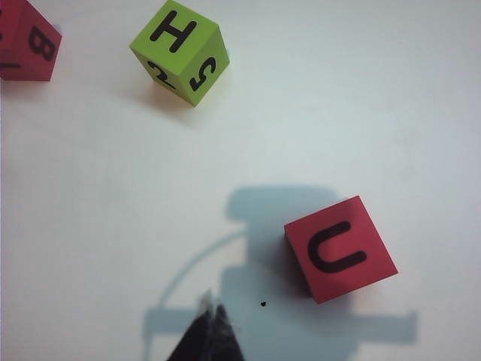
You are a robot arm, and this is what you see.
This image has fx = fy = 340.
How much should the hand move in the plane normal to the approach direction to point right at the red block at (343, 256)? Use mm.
Shift 65 mm to the right and 63 mm down.
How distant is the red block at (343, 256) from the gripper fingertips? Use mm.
About 126 mm straight-line.
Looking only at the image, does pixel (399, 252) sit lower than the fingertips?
No.
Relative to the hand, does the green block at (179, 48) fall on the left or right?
It's left for the green block at (179, 48).
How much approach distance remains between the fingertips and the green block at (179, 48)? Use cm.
20.6 cm or so.
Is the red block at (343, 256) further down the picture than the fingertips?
No.
